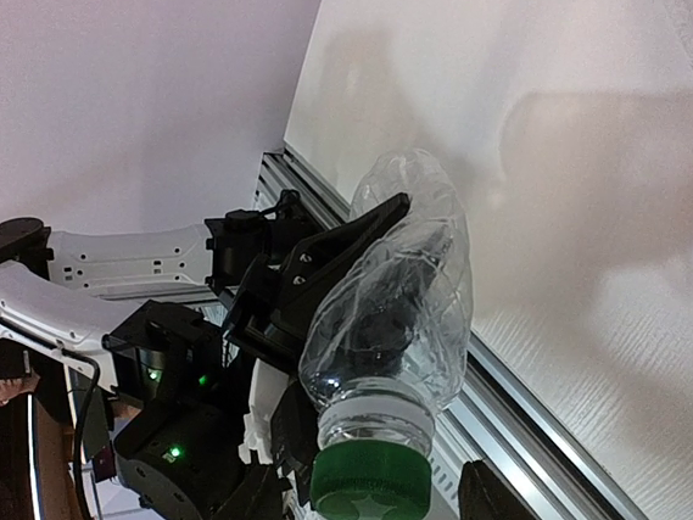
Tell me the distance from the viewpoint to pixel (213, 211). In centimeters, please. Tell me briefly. About 74.2cm.
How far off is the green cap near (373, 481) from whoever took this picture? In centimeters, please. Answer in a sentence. I'd say 8.3cm.
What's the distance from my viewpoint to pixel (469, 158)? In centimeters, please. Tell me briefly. Approximately 33.6cm.
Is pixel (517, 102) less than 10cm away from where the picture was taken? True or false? false
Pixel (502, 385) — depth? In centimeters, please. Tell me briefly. About 31.9cm from the camera.
